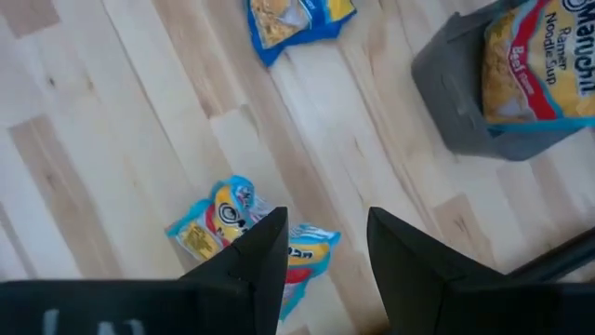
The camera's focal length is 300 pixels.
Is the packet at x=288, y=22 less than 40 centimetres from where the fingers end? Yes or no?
yes
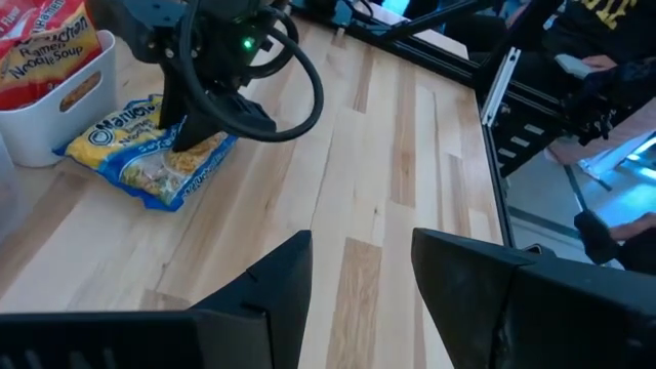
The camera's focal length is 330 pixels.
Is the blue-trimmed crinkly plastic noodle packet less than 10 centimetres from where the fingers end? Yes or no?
no
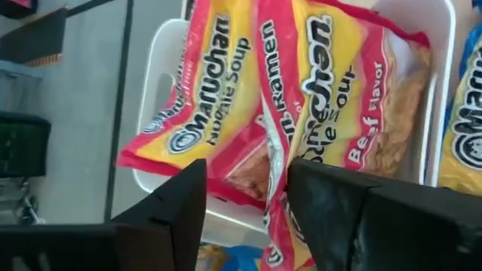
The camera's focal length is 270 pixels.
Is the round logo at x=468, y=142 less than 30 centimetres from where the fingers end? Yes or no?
yes
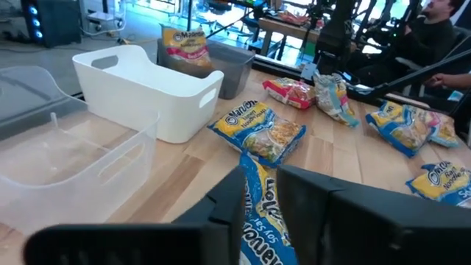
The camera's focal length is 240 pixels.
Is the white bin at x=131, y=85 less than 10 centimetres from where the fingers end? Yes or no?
no
